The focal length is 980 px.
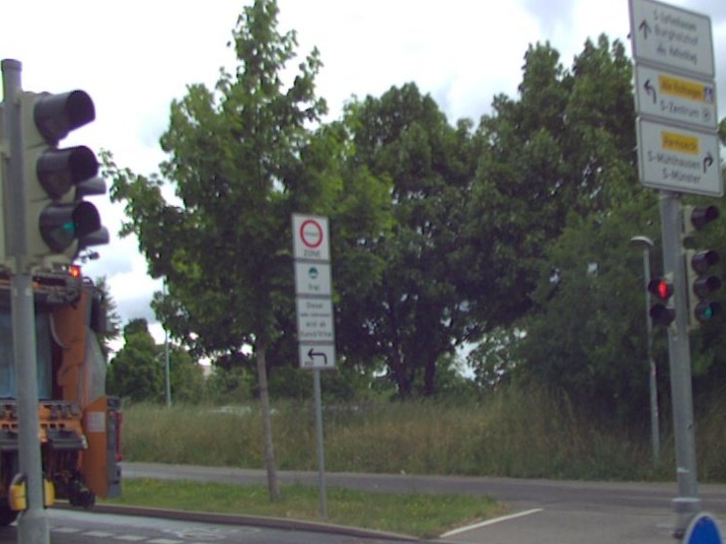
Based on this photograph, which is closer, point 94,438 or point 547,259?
point 94,438

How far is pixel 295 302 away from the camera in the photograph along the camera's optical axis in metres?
15.1

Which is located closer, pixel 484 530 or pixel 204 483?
pixel 484 530

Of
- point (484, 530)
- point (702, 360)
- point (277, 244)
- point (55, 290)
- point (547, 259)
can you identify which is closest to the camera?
point (484, 530)

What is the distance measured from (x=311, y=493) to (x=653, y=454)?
5883 mm

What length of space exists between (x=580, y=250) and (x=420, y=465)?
524 centimetres

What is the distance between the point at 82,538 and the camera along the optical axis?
12.0 metres

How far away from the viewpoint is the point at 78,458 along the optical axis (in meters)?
11.7

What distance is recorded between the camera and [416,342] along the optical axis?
88.1 ft

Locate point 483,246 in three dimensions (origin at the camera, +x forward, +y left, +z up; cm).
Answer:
(2334, -283, 54)

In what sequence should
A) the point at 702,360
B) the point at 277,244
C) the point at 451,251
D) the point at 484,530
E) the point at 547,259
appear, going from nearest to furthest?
the point at 484,530
the point at 277,244
the point at 702,360
the point at 547,259
the point at 451,251

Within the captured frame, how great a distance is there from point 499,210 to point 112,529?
12.6 m

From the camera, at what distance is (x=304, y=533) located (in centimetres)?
1214

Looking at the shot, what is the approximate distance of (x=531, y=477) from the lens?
17.4m

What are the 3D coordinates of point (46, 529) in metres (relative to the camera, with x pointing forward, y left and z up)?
(13.17, 4.34, -3.43)

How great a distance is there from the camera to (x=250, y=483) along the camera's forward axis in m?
19.1

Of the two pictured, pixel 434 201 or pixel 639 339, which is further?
pixel 434 201

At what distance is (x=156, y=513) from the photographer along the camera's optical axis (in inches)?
553

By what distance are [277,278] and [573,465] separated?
21.8ft

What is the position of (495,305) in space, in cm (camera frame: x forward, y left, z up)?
(2767, -370, -93)

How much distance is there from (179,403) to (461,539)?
19.0 metres

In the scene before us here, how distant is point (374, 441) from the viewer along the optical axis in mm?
21323

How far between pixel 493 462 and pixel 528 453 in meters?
0.71
